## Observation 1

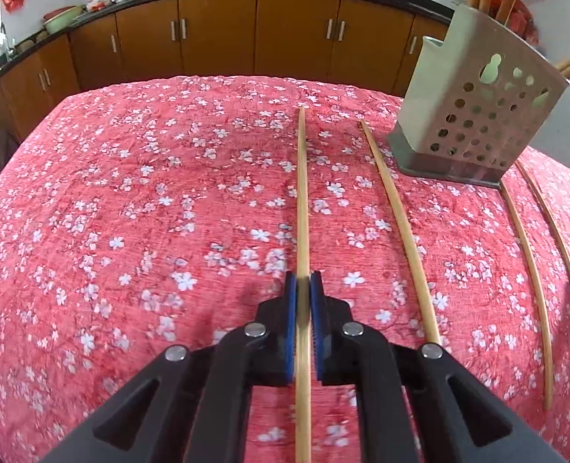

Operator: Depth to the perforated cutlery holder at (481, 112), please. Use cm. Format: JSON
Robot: {"value_cm": 12.9}
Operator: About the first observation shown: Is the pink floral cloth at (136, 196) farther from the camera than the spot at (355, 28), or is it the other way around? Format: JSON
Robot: {"value": "spot at (355, 28)"}
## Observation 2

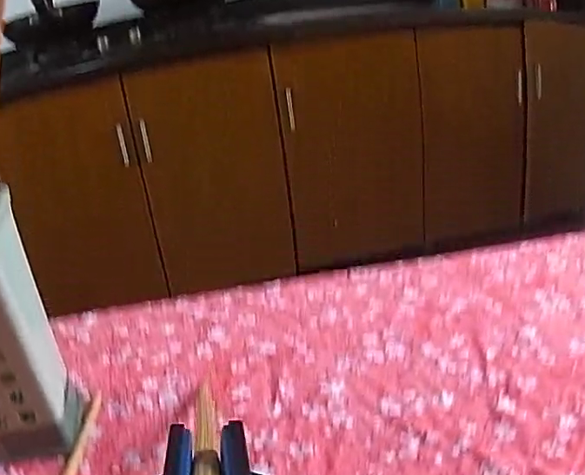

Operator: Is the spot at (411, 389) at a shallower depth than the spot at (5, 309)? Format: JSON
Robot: {"value": false}
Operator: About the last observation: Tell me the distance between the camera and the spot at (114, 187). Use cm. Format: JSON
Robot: {"value_cm": 133.9}
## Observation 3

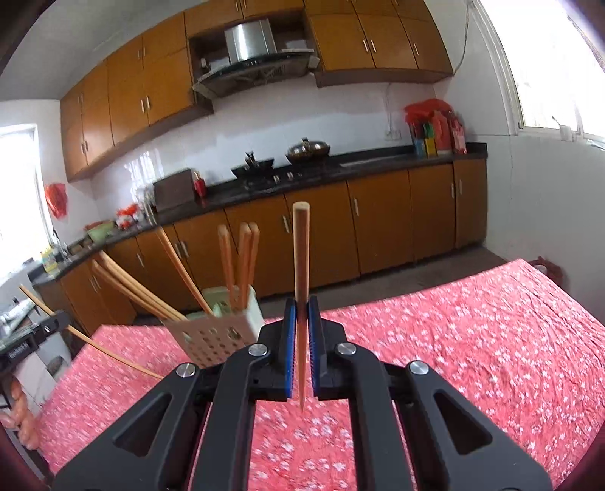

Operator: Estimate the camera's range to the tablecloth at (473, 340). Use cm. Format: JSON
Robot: {"value_cm": 27.4}
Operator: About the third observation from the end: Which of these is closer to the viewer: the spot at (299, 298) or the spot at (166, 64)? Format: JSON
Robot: {"value": "spot at (299, 298)"}
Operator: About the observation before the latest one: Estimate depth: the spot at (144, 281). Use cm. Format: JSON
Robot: {"value_cm": 147.1}
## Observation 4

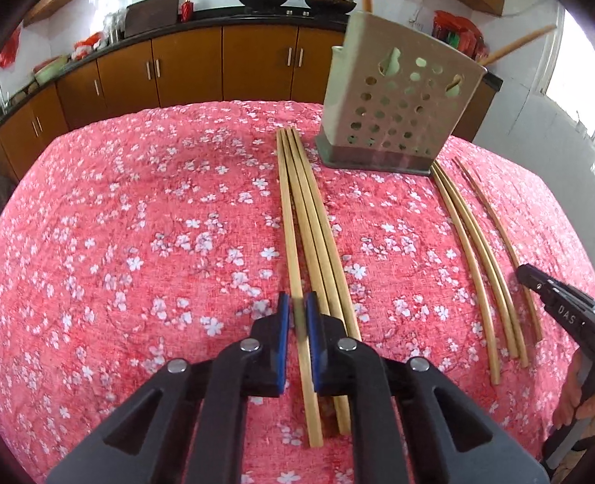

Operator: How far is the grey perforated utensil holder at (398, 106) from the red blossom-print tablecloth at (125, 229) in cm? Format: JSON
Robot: {"value_cm": 23.6}
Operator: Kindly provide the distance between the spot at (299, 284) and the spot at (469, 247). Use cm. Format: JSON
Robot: {"value_cm": 15.3}
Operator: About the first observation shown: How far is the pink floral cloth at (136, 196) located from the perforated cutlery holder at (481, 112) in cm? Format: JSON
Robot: {"value_cm": 25.5}
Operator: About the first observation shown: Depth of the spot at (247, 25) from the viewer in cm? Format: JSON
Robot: {"value_cm": 88.7}
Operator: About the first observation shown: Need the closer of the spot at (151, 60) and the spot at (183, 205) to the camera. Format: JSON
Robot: {"value": "spot at (183, 205)"}
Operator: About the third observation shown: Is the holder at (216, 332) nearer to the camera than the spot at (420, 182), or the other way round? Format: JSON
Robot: {"value": "holder at (216, 332)"}
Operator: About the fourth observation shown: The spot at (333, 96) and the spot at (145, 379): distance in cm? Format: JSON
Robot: {"value_cm": 24.0}
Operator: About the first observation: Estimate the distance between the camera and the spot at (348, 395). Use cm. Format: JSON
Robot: {"value_cm": 9.9}
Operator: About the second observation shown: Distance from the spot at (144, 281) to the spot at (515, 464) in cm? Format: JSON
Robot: {"value_cm": 134.3}
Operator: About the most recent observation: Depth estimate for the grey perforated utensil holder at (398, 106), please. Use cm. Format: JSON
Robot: {"value_cm": 15.8}
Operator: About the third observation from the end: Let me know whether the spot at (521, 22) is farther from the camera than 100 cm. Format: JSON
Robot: {"value": true}
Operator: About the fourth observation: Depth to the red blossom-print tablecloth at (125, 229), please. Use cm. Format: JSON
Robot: {"value_cm": 14.2}
